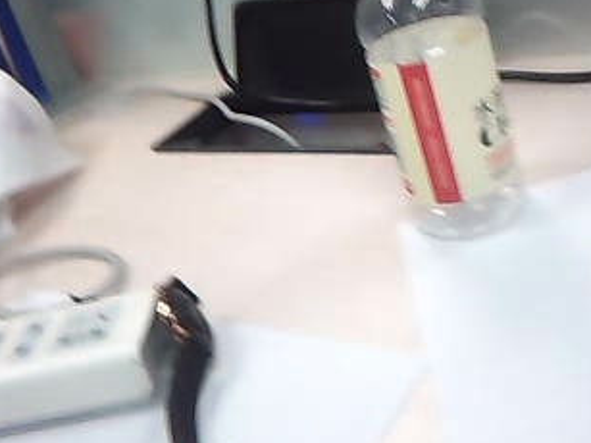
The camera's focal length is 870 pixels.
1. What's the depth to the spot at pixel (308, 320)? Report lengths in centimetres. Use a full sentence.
The spot at pixel (308, 320) appears at a camera distance of 45.7 centimetres.
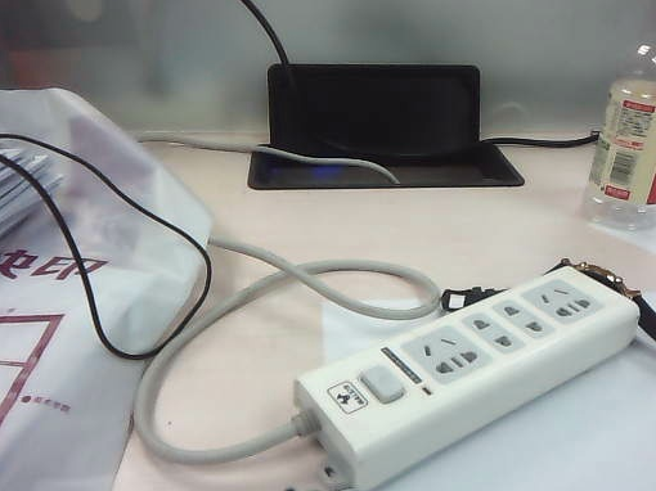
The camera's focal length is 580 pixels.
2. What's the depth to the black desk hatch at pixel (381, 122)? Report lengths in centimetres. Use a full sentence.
The black desk hatch at pixel (381, 122) appears at a camera distance of 61.8 centimetres.
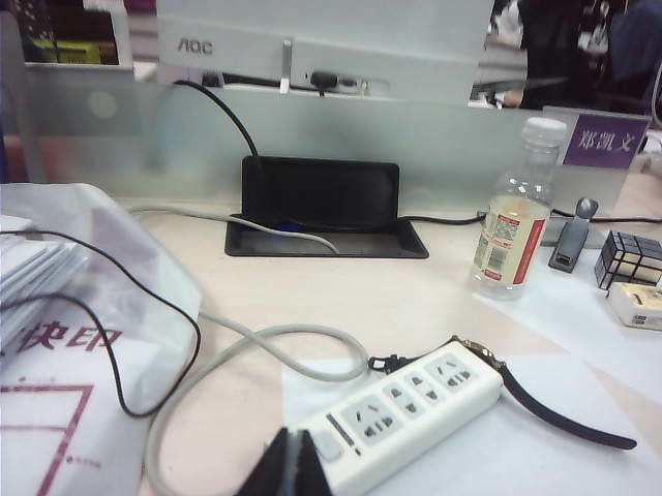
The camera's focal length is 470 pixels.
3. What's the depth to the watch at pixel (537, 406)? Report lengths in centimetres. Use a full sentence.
The watch at pixel (537, 406) appears at a camera distance of 39.3 centimetres.
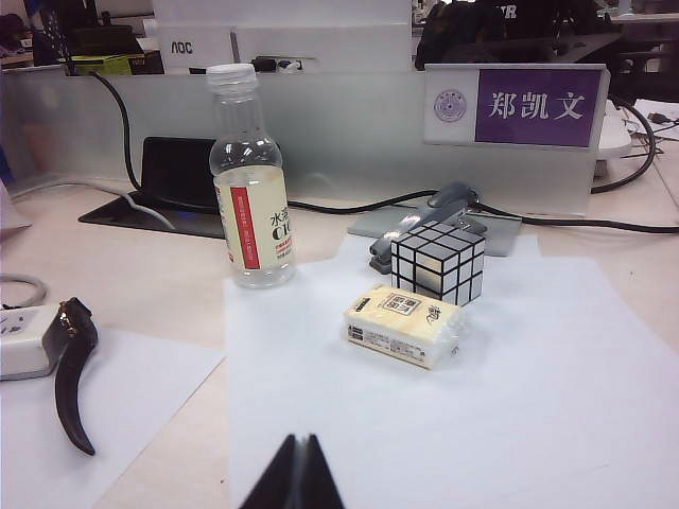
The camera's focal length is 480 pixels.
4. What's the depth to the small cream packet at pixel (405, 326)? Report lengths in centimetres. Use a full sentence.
The small cream packet at pixel (405, 326) appears at a camera distance of 35.6 centimetres.
